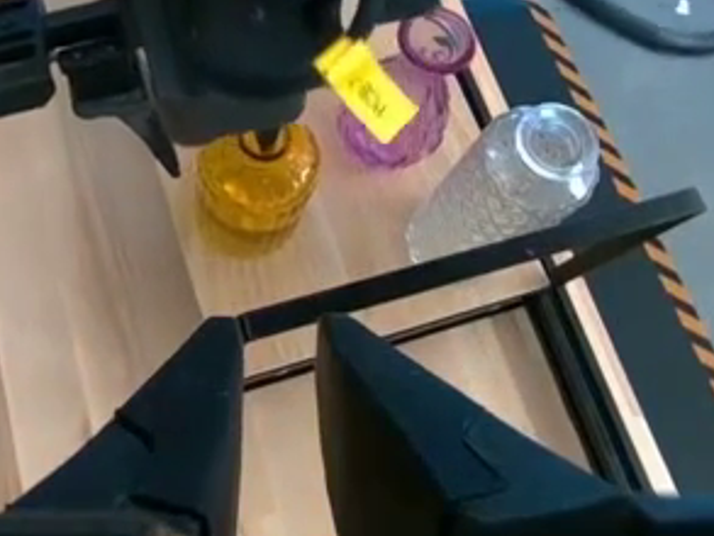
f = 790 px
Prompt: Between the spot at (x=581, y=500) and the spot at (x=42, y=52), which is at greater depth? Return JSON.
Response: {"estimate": "spot at (x=42, y=52)"}

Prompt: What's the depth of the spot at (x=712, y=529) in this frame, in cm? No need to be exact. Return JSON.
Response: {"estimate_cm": 4}

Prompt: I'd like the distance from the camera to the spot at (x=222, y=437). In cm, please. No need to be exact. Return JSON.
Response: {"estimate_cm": 7}

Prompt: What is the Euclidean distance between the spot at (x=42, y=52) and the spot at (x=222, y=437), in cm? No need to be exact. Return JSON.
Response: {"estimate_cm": 24}

